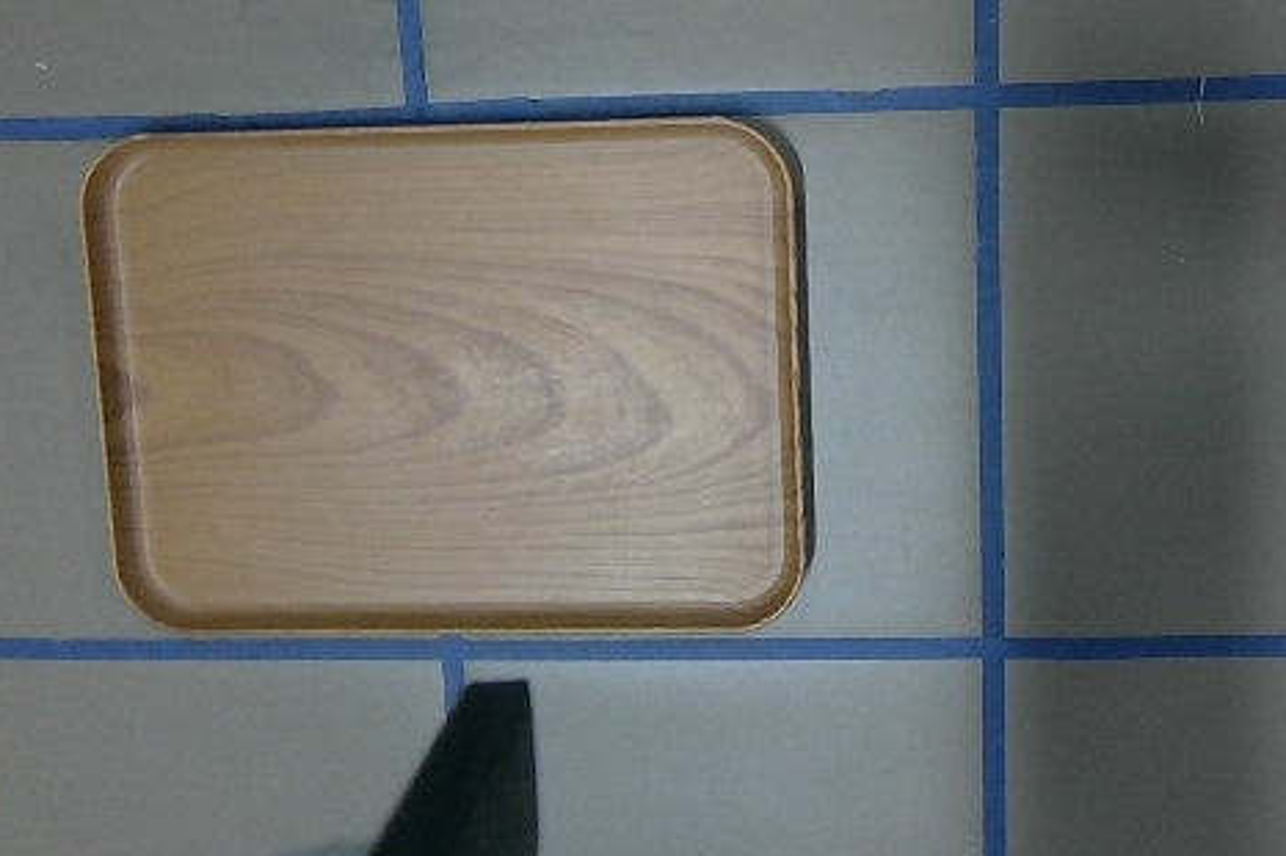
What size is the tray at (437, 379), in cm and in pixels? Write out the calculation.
True size ≈ 31.0 cm
Edge pixels: (103, 392), (801, 371)
Size in the image = √((801 - 103)² + (392 - 371)²) = 698 px
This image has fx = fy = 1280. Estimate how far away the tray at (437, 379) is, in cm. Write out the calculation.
Distance from the camera = focal length · true size / size in the image = 1280 · 31.0 / 698 = 56.8 cm
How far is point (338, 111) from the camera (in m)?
0.55
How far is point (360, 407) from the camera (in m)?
0.56
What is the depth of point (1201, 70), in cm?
52.3
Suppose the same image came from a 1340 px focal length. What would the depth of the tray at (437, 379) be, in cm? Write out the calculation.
Distance from the camera = focal length · true size / size in the image = 1340 · 31.0 / 698 = 59.5 cm
